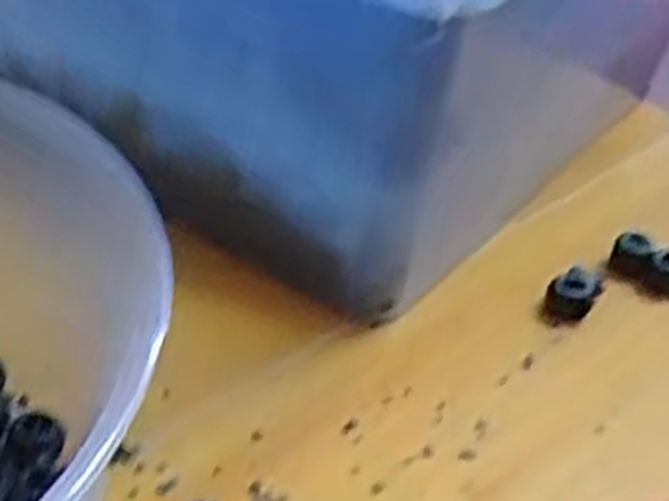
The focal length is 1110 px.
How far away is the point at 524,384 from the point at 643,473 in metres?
0.051

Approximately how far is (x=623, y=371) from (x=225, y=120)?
0.559 ft

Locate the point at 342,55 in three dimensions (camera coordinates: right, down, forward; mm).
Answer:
(2, -59, 341)

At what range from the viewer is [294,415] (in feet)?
1.229

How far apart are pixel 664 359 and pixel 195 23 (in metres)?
0.209

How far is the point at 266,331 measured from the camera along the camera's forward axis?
41.2cm

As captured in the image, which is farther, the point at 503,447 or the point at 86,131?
the point at 503,447

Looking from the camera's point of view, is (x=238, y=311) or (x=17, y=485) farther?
(x=238, y=311)

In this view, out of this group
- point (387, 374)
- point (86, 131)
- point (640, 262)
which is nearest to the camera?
point (86, 131)

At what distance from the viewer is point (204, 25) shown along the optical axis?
36.7 centimetres

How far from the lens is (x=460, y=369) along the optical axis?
39.9 cm

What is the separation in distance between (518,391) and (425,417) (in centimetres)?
3.9

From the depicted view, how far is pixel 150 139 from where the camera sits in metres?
0.427

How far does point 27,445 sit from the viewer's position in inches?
13.11

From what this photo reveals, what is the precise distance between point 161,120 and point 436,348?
0.132 m

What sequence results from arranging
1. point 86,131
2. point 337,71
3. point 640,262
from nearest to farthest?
1. point 86,131
2. point 337,71
3. point 640,262

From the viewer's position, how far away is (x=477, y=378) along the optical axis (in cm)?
39.7

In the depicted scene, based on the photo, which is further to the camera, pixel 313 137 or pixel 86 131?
pixel 313 137

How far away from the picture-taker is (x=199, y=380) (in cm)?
38.8

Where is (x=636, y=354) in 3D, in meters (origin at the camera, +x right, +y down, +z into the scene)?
(0.112, 0.039, 0.416)

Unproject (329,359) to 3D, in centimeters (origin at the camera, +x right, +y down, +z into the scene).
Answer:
(-0.2, 3.9, 39.9)

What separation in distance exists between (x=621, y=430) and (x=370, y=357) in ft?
0.294

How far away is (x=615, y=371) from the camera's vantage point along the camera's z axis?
40.8cm
